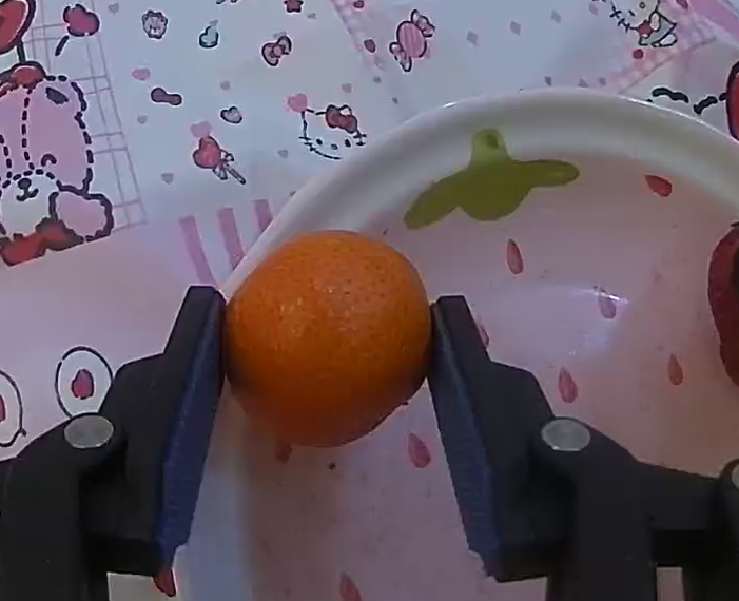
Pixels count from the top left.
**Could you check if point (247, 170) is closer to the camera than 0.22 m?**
Yep

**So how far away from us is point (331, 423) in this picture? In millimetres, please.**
113 mm

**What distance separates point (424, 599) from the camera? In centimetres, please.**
14.7 cm

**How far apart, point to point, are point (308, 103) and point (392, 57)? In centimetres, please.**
2.9 cm

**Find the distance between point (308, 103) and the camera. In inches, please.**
6.6 in

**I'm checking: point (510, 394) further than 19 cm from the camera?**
Nope

